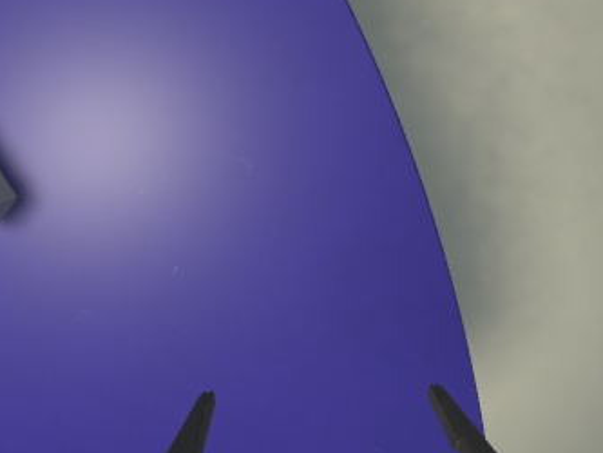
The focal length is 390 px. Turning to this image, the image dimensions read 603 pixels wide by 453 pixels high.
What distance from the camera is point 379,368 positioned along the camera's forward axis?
22.6cm

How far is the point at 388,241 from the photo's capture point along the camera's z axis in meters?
0.20

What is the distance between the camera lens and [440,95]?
0.87m

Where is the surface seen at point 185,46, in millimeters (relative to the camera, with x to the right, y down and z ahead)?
(-58, -91, 174)

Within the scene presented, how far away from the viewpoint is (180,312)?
21.0cm

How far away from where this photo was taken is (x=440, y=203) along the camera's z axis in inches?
36.88

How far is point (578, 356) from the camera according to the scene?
1101mm

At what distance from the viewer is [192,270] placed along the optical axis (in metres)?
0.20

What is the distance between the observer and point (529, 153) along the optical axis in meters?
0.91

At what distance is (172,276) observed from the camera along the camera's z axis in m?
0.20
